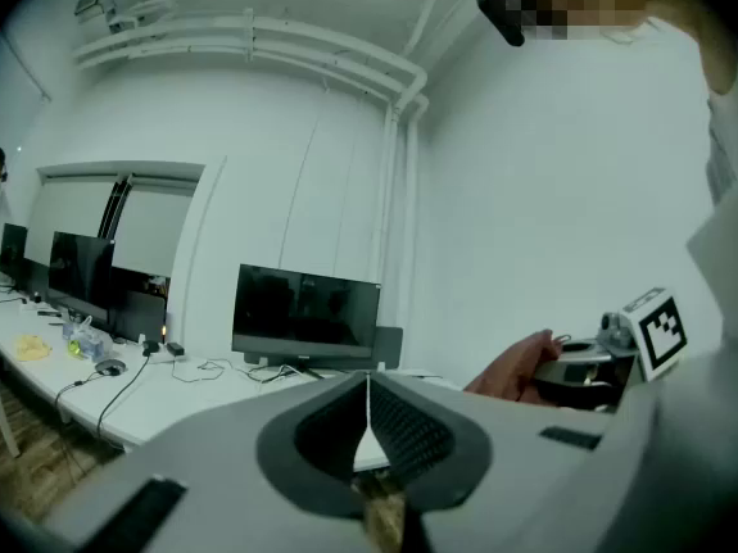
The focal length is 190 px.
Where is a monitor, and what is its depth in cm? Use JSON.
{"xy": [303, 312], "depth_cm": 77.7}
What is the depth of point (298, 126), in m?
1.093
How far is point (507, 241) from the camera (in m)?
0.821
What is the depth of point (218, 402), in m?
0.434
